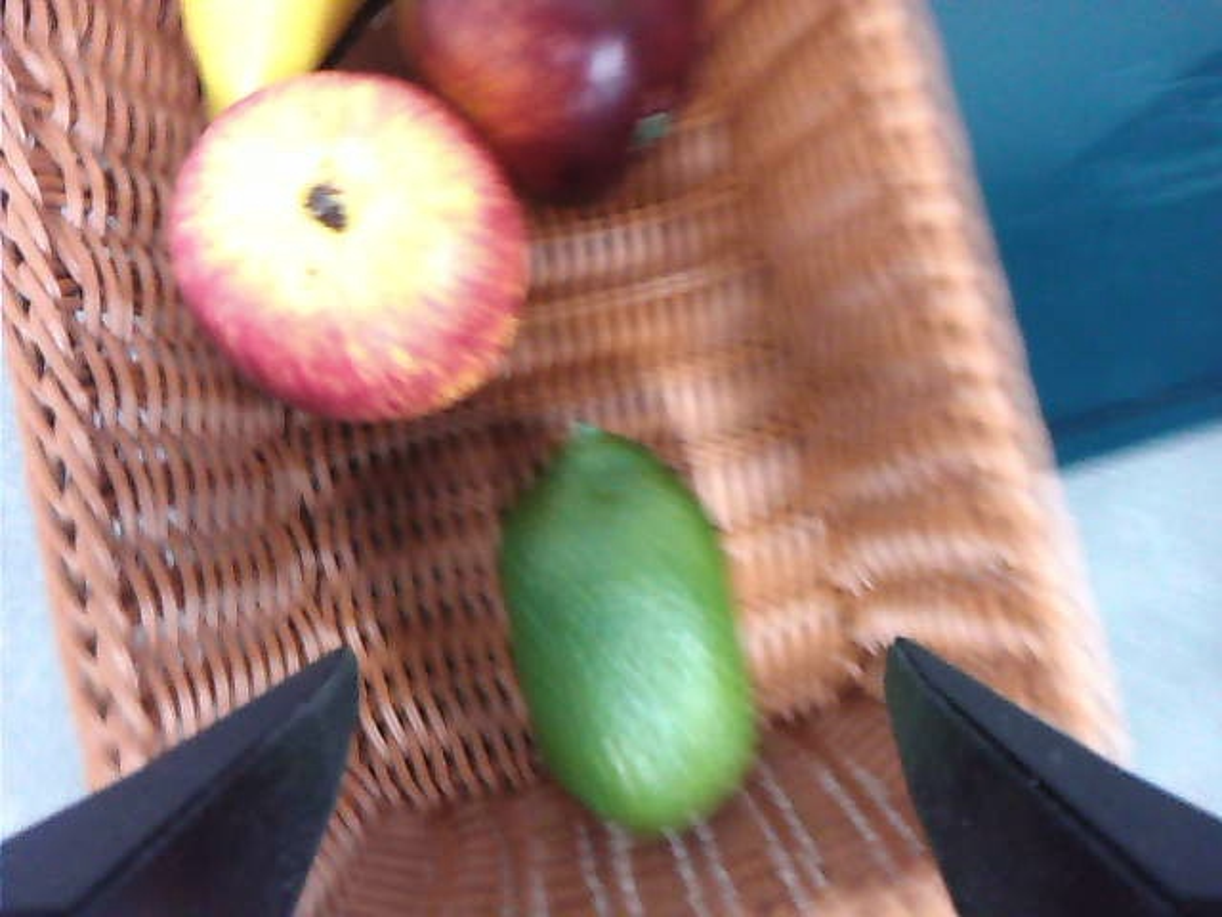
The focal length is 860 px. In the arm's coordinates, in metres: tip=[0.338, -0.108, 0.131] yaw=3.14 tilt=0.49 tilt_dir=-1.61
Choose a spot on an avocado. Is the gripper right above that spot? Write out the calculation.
Avocado: pixel (627, 660)
Spot straight below the gripper: (625, 643)
Error right in the picture ≈ 0.000 m
Error up in the picture ≈ -0.003 m
Picture right, in the arm's axes = (cos(yaw), sin(yaw)) = (cos(3.14), sin(3.14)) = (-1.000, 0.002)
Picture up, in the arm's axes = (-sin(yaw), cos(yaw)) = (-0.002, -1.000)
Move = error right × picture right + error up × picture up = 0.000 × (-1.000, 0.002) + (-0.003) × (-0.002, -1.000) = (0.000, 0.003) m
Target = tip + move = (0.338, -0.108) + (0.000, 0.003) = (0.338, -0.105) m
Distance to move = √(0.000² + 0.003²) = 0.003 m
Lined up (within 0.02 m)? 0.003 < 0.02, so yes
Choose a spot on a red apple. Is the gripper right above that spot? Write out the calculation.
Red apple: pixel (346, 245)
Spot straight below the gripper: (625, 643)
Error right in the picture ≈ -0.051 m
Error up in the picture ≈ 0.074 m
Picture right, in the arm's axes = (cos(yaw), sin(yaw)) = (cos(3.14), sin(3.14)) = (-1.000, 0.002)
Picture up, in the arm's axes = (-sin(yaw), cos(yaw)) = (-0.002, -1.000)
Move = error right × picture right + error up × picture up = -0.051 × (-1.000, 0.002) + 0.074 × (-0.002, -1.000) = (0.051, -0.074) m
Target = tip + move = (0.338, -0.108) + (0.051, -0.074) = (0.389, -0.182) m
Distance to move = √(0.051² + (-0.074)²) = 0.090 m
Lined up (within 0.02 m)? 0.090 ≥ 0.02, so no
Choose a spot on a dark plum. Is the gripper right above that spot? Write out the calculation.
Dark plum: pixel (554, 75)
Spot straight below the gripper: (625, 643)
Error right in the picture ≈ -0.014 m
Error up in the picture ≈ 0.116 m
Picture right, in the arm's axes = (cos(yaw), sin(yaw)) = (cos(3.14), sin(3.14)) = (-1.000, 0.002)
Picture up, in the arm's axes = (-sin(yaw), cos(yaw)) = (-0.002, -1.000)
Move = error right × picture right + error up × picture up = -0.014 × (-1.000, 0.002) + 0.116 × (-0.002, -1.000) = (0.014, -0.116) m
Target = tip + move = (0.338, -0.108) + (0.014, -0.116) = (0.352, -0.224) m
Distance to move = √(0.014² + (-0.116)²) = 0.117 m
Lined up (within 0.02 m)? 0.117 ≥ 0.02, so no
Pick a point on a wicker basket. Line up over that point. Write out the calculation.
Wicker basket: pixel (898, 476)
Spot straight below the gripper: (625, 643)
Error right in the picture ≈ 0.064 m
Error up in the picture ≈ 0.036 m
Picture right, in the arm's axes = (cos(yaw), sin(yaw)) = (cos(3.14), sin(3.14)) = (-1.000, 0.002)
Picture up, in the arm's axes = (-sin(yaw), cos(yaw)) = (-0.002, -1.000)
Move = error right × picture right + error up × picture up = 0.064 × (-1.000, 0.002) + 0.036 × (-0.002, -1.000) = (-0.064, -0.036) m
Target = tip + move = (0.338, -0.108) + (-0.064, -0.036) = (0.274, -0.144) m
Distance to move = √((-0.064)² + (-0.036)²) = 0.073 m
Lined up before the move (within 0.02 m)? 0.073 ≥ 0.02, so no
